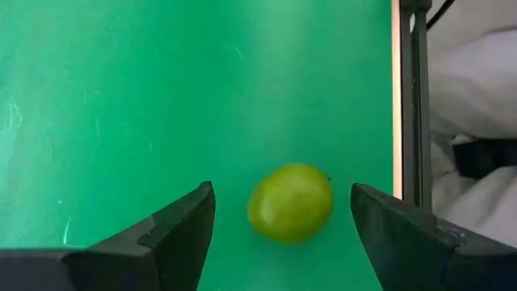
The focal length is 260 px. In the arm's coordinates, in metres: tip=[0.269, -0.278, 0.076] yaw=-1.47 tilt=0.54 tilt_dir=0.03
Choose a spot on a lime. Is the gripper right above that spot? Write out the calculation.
Lime: at (290, 201)
Going straight down, the gripper lands at: (278, 194)
Offset right in the image: about 0.006 m
Offset up in the image: about -0.004 m
Image right, in the arm's axes = (cos(yaw), sin(yaw)) = (cos(-1.47), sin(-1.47)) = (0.101, -0.995)
Image up, in the arm's axes = (-sin(yaw), cos(yaw)) = (0.995, 0.101)
Move = offset right * image right + offset up * image up = 0.006 * (0.101, -0.995) + (-0.004) * (0.995, 0.101) = (-0.003, -0.006) m
Goal = tip + move = (0.269, -0.278) + (-0.003, -0.006) = (0.266, -0.284) m
Length of the move = sqrt((-0.003)^2 + (-0.006)^2) = 0.007 m
Lined up (within 0.02 m)? 0.007 < 0.02, so yes
